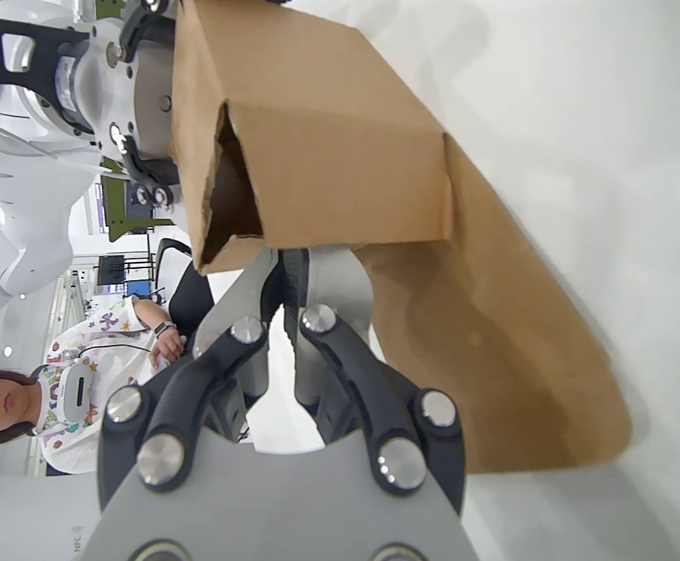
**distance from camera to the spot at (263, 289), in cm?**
9.8 cm.

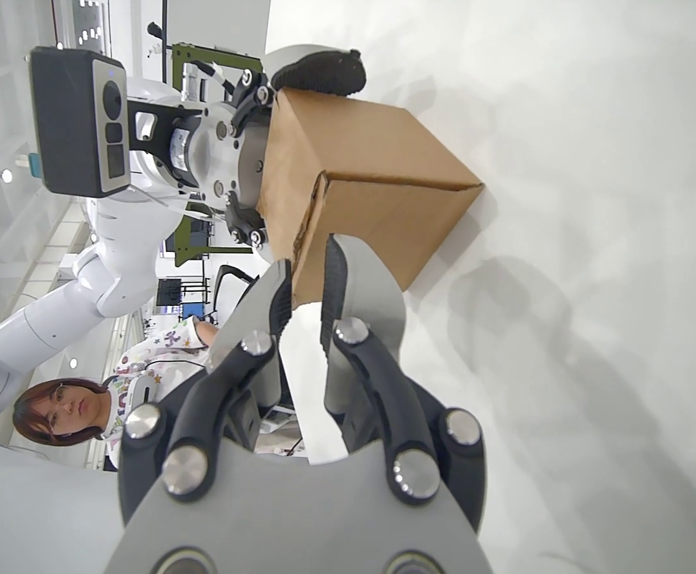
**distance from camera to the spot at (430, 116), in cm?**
16.8 cm.

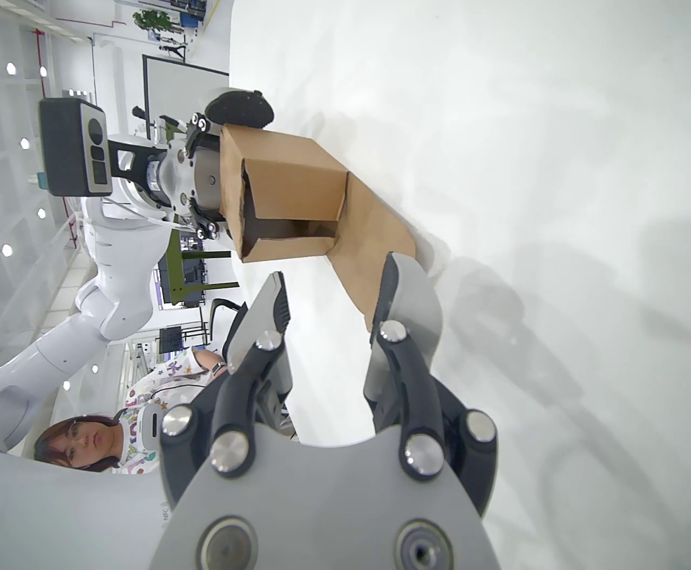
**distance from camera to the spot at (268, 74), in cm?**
32.3 cm.

